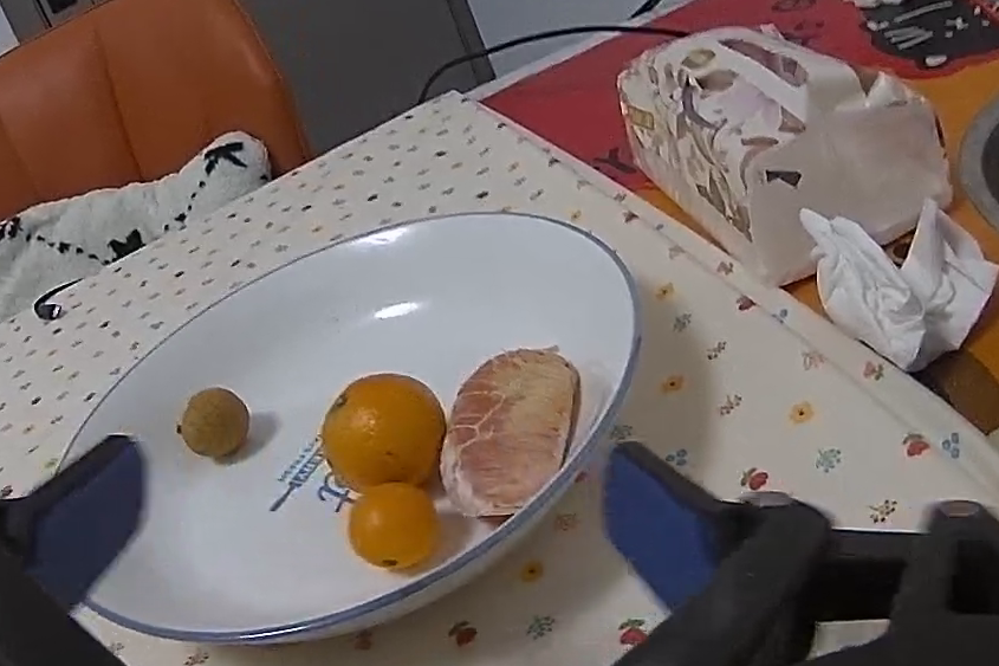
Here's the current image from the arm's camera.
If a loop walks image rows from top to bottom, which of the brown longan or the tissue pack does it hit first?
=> the tissue pack
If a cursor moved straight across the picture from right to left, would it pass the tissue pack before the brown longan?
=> yes
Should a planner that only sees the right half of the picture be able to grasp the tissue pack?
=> yes
